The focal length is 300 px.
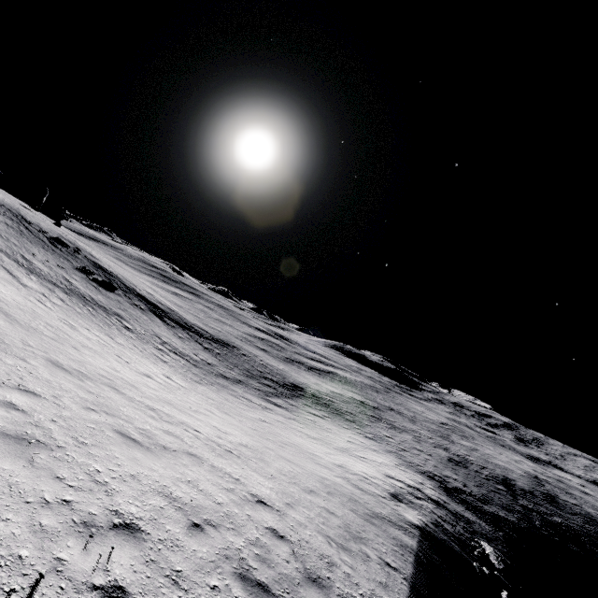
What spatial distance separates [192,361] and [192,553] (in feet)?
90.8

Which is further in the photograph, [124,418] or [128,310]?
[128,310]

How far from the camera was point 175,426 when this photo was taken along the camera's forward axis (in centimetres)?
969

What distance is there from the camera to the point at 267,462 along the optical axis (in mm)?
11484

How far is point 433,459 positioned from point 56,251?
50627mm

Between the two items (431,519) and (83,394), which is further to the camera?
(431,519)

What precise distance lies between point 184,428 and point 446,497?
27.1 meters

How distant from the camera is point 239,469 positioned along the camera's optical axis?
904 cm

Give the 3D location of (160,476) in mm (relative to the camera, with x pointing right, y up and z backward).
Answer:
(-2773, -3558, -5977)

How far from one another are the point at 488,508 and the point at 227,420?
31.1m

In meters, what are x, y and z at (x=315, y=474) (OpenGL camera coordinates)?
(0.75, -8.04, -13.72)

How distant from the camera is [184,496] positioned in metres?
5.79

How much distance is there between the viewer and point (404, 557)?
402 inches

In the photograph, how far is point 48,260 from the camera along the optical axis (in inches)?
1110

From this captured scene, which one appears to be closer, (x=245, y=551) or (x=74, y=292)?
(x=245, y=551)

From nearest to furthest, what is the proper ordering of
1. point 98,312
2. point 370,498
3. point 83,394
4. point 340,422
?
1. point 83,394
2. point 370,498
3. point 98,312
4. point 340,422

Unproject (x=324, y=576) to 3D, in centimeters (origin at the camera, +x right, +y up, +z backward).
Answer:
(54, -582, -628)

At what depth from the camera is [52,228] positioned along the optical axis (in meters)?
40.7

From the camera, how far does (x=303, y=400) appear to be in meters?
38.5

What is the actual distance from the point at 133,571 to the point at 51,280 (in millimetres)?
27191

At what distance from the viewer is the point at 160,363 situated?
73.9 ft

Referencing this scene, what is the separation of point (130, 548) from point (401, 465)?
3062cm

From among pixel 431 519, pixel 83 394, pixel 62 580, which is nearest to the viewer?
pixel 62 580
